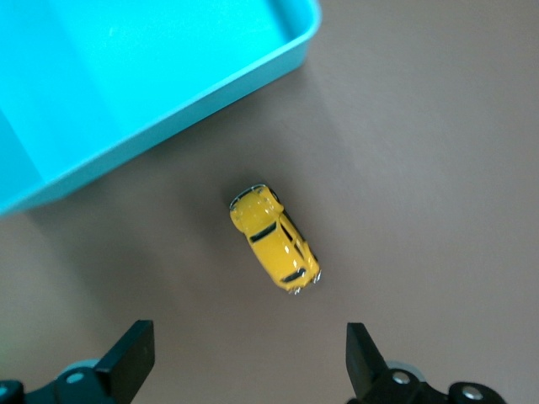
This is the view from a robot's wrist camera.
[INFO] lateral move to align with the teal bin at 104,77: 15.3 centimeters to the left
[INFO] the car at 258,215 offset from the jaw tips along pointing direction: 14.0 centimeters
[INFO] Camera frame vertical offset sign from the tool axis for the teal bin at 104,77: up
